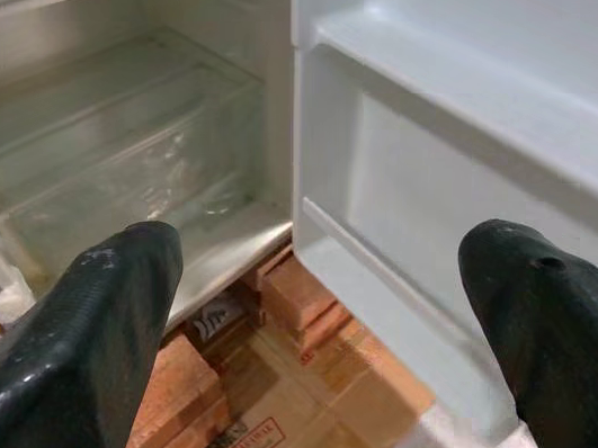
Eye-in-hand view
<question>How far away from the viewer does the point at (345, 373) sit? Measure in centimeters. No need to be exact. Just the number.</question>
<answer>83</answer>
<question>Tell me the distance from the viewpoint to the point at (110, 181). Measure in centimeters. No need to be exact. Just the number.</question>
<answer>54</answer>
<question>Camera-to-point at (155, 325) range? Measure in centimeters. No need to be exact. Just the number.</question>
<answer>9</answer>
